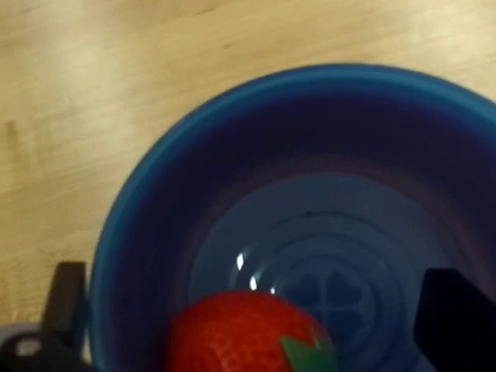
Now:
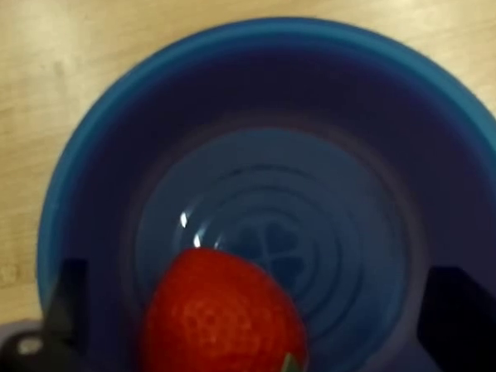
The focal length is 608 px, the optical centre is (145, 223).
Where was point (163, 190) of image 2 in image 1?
moved
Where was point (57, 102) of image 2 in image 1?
[10, 160]
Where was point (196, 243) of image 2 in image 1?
moved
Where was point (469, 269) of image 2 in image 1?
moved
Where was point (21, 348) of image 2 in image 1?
on the gripper
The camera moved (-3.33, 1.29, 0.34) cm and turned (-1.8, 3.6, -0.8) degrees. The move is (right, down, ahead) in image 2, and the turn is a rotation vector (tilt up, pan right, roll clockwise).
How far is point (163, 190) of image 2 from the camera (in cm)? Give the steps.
In image 1: it moved, so can't triangulate
Depth by eye ≈ 17.8 cm
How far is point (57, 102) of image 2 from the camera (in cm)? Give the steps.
In image 1: (10, 160)
Lens distortion: small
With the camera's turn undone = (10, 160) rotated by (1.8, -3.6, 0.8) degrees = (-30, 137)
Disparity in x = -30 - 57 = -87 px
Pixels from centre = -30 - 145 = -175 px
Depth = (focal length × move right - pixels from centre × move ahead) / disparity = (608 × (-3.33) - (-175) × 0.34) / (-87) = (-2024.64 - (-59.5)) / (-87) = -1965.14 / (-87) = 22.6 cm
